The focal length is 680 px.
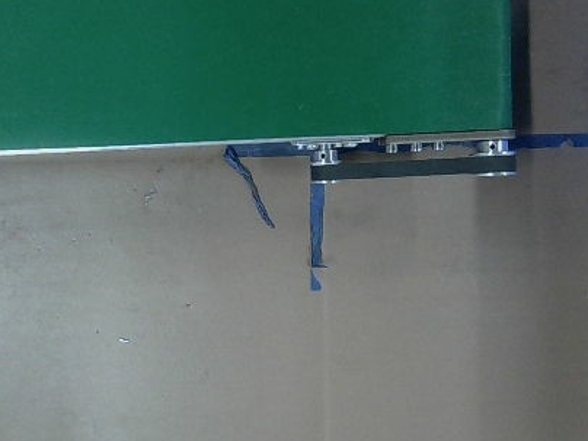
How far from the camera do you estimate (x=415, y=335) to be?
494mm

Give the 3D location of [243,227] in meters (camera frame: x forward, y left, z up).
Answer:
(0.480, 0.036, -0.005)

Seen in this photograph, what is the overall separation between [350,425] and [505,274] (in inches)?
6.20

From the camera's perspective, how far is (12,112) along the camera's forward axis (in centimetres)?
39.5

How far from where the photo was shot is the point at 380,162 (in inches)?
16.83

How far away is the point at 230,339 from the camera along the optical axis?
0.485 metres

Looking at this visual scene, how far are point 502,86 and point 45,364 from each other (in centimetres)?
36.0

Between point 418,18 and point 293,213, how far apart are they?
15.4 centimetres

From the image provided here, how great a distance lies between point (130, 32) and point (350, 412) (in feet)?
0.991

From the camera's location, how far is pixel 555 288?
499mm

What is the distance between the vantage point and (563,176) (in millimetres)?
494

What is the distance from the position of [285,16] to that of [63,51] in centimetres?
13.3

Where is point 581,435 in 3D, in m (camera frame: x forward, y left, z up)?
(0.508, -0.212, -0.160)

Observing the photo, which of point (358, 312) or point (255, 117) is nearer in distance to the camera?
point (255, 117)

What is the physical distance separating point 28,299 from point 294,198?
7.99 inches

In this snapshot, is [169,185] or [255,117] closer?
[255,117]

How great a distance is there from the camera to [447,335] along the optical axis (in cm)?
49.5

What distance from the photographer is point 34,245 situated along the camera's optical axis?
18.51 inches

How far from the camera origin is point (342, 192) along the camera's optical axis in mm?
483

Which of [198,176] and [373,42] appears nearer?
[373,42]

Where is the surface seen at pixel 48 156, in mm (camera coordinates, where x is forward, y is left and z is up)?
(467, 171, 45)
